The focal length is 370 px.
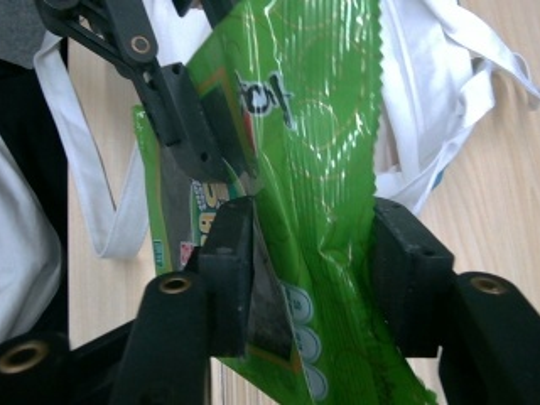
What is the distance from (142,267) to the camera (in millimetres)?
301

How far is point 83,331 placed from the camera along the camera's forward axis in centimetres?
28.8

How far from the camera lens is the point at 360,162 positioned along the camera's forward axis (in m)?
0.085

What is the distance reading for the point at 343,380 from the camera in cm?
9.5

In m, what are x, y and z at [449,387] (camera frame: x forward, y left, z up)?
(0.070, -0.035, -0.036)

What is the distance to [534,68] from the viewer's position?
379 millimetres

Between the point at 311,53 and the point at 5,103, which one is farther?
the point at 5,103

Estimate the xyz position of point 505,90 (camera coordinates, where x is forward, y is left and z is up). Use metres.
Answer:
(0.370, -0.242, 0.115)

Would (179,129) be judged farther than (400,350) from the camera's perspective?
Yes

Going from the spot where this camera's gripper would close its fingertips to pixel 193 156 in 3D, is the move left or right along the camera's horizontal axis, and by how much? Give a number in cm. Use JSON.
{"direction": "left", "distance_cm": 3.5}

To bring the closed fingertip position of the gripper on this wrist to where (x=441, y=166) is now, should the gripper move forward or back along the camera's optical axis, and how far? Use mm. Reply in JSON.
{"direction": "forward", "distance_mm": 124}

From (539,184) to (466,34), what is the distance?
180mm

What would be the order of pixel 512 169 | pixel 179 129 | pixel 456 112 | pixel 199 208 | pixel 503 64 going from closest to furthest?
1. pixel 179 129
2. pixel 199 208
3. pixel 456 112
4. pixel 503 64
5. pixel 512 169

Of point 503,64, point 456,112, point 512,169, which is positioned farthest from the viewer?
point 512,169

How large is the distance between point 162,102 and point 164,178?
0.054 m

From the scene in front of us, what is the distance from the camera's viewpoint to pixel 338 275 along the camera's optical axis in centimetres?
8.7

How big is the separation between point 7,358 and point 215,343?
3.4 centimetres

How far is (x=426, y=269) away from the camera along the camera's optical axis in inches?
2.71

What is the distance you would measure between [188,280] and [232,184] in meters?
0.055

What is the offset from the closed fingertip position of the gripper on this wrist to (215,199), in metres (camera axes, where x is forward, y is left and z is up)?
(0.020, 0.030, 0.007)

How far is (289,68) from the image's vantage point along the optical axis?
0.085 meters

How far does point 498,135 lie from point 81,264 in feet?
1.318

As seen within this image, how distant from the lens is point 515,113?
14.43 inches

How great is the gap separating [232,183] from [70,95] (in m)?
0.266

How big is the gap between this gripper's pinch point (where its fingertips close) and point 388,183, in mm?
173

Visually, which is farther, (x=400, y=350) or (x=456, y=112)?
(x=456, y=112)

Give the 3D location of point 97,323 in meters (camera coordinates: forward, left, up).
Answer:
(0.290, 0.136, -0.095)
